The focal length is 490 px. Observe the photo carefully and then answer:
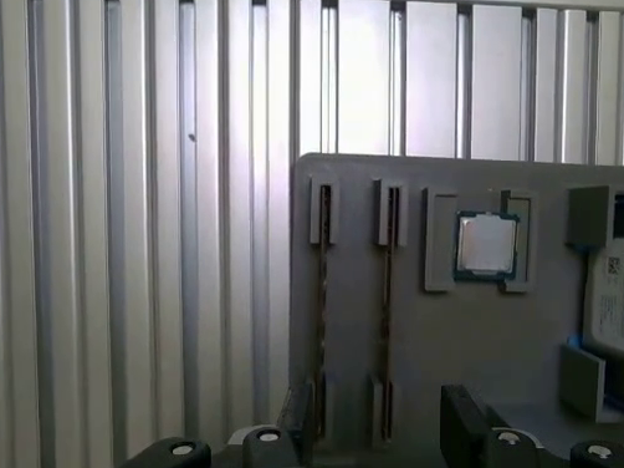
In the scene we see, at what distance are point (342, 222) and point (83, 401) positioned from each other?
179 mm

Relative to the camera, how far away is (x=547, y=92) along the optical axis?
28.4cm

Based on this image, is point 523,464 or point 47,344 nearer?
point 523,464

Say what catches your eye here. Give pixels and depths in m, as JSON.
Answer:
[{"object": "grey fixture plate", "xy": [505, 340], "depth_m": 0.280}, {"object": "square silver processor", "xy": [486, 247], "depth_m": 0.267}]

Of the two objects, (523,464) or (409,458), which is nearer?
(523,464)

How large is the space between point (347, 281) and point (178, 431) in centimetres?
13.0

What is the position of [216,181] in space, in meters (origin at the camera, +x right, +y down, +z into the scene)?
(-0.053, -0.030, 0.282)

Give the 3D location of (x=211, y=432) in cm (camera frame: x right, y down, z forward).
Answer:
(-5.8, 11.5, 28.5)

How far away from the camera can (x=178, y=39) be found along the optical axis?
0.917 ft

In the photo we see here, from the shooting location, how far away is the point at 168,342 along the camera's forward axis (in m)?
0.28

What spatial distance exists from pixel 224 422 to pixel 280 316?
0.07 metres

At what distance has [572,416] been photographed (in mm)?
283

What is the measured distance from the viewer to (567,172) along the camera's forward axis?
0.913 feet

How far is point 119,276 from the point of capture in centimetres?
28.3

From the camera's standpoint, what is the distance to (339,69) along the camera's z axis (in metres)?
0.28

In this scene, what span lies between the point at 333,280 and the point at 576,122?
0.17 meters

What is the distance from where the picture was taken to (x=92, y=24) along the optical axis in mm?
278

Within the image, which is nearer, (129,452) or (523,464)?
(523,464)
